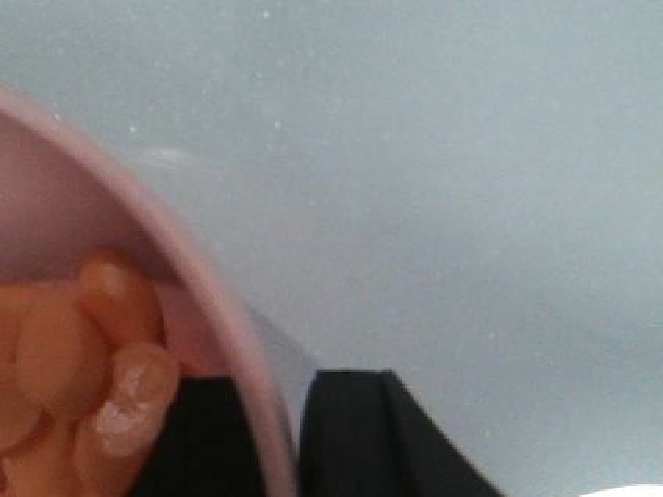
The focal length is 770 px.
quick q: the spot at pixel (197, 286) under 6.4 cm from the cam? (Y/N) N
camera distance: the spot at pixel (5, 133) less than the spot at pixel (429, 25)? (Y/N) Y
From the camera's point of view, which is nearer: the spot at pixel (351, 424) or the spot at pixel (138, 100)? The spot at pixel (351, 424)
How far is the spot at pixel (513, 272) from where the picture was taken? Around 15.4 cm
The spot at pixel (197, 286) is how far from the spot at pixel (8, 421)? Around 4.4 cm
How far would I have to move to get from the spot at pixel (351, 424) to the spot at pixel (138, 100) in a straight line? Around 9.3 cm
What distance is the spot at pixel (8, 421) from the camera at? Around 14.4 cm
